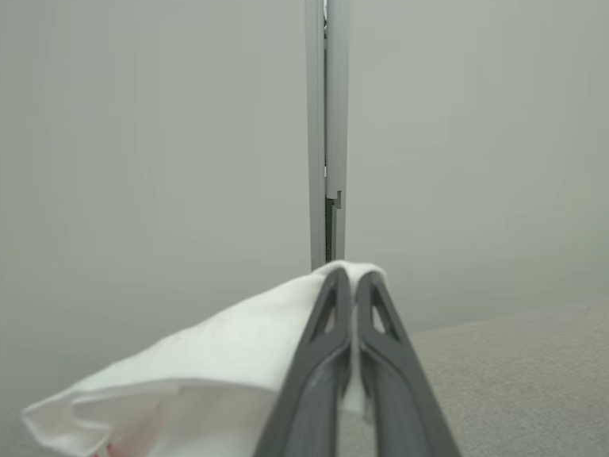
estimated 3D distance, pixel 457,280 to pixel 255,58: 61.6 centimetres
estimated 3D distance, pixel 70,177 to pixel 150,194: 11.0 centimetres
estimated 3D distance, pixel 86,15 to pixel 47,305: 44.0 centimetres
farthest of pixel 150,194 and pixel 457,280: Pixel 457,280
pixel 120,176 depth (from camera): 64.6 centimetres
viewer distance to pixel 86,15: 58.0 centimetres
pixel 255,58 camera distance: 64.2 centimetres
camera-to-pixel 47,305 distance: 67.1 centimetres
